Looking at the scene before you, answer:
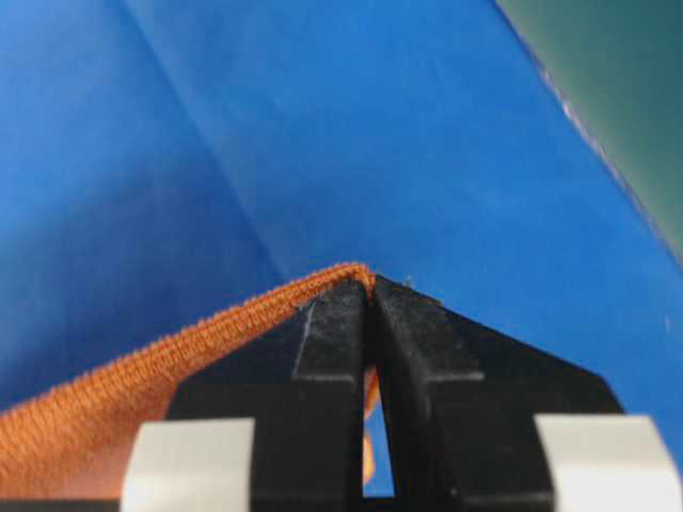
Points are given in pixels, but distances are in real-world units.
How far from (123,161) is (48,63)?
63 mm

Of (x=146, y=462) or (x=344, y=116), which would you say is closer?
(x=146, y=462)

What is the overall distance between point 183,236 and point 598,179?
198mm

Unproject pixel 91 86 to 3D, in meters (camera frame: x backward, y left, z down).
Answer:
(-0.324, 0.115, -0.084)

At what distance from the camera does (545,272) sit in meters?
0.317

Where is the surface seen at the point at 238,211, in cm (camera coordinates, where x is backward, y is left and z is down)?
(-31.2, 4.4, -2.4)

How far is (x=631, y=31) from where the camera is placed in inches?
14.43

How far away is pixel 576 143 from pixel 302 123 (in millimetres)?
135

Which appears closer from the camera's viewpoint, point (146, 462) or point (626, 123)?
point (146, 462)

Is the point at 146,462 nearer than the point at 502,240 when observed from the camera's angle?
Yes

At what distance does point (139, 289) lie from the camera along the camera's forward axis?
29.7 centimetres

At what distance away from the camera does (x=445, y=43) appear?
0.351 meters

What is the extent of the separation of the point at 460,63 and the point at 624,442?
0.303 metres

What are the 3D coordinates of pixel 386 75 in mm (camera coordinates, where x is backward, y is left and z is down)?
(-342, -25, -94)

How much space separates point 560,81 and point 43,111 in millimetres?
252

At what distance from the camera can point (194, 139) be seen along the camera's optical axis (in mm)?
321

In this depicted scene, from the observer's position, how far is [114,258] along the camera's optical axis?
30.0 centimetres

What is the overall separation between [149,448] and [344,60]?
29.6 centimetres

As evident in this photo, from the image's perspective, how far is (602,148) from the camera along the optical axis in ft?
1.122

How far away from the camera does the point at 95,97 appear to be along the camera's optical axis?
0.323 metres

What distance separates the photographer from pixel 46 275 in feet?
0.968
